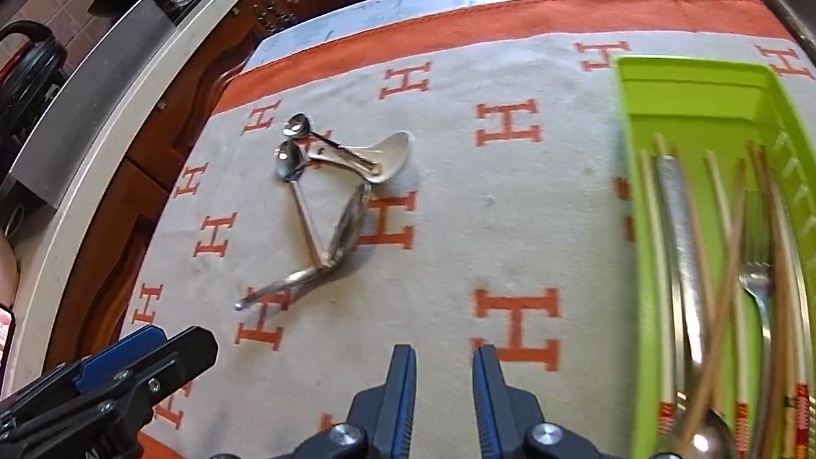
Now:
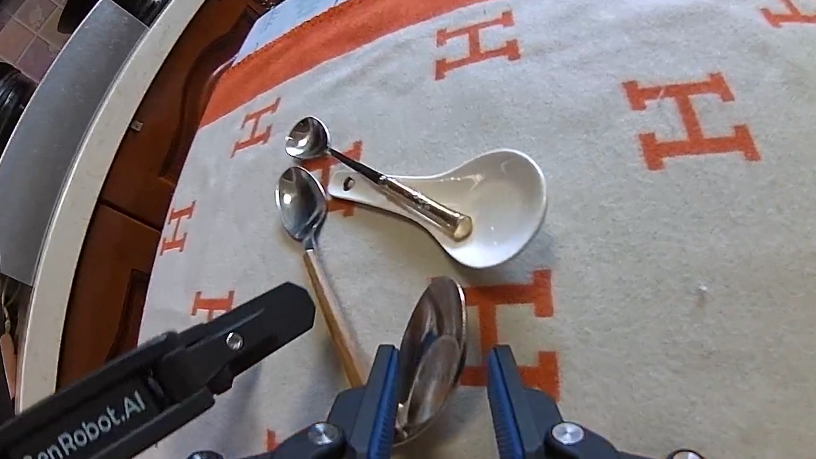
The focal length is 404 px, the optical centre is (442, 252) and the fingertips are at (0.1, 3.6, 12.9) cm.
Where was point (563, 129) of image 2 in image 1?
[438, 127]
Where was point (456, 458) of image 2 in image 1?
[357, 280]
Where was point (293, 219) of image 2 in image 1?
[285, 169]
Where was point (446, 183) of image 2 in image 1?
[373, 150]
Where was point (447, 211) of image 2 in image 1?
[371, 161]
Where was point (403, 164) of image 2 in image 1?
[352, 141]
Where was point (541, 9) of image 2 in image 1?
[448, 61]
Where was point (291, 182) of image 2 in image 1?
[286, 148]
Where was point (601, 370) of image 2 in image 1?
[433, 233]
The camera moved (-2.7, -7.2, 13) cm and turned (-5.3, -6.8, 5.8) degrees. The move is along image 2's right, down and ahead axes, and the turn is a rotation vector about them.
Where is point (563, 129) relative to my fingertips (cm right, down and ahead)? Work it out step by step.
Same point in image 1: (438, 127)
Lens distortion: too large to triangulate
Depth ≈ 14.9 cm
Right of the camera ≈ 4.8 cm
Down from the camera ≈ -4.9 cm
From the fingertips = (right, down, depth) - fingertips = (4.8, -4.9, 14.9) - (0.1, 3.6, 12.9) = (4.7, -8.5, 2.0) cm
If I closed now, would that point be between the fingertips? no
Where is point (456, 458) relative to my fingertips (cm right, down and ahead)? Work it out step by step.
Same point in image 1: (357, 280)
Lens distortion: too large to triangulate
Depth ≈ 12.4 cm
Right of the camera ≈ 0.5 cm
Down from the camera ≈ 6.9 cm
From the fingertips = (right, down, depth) - fingertips = (0.5, 6.9, 12.4) - (0.1, 3.6, 12.9) = (0.4, 3.3, -0.5) cm
If I closed now, would that point be between the fingertips? no
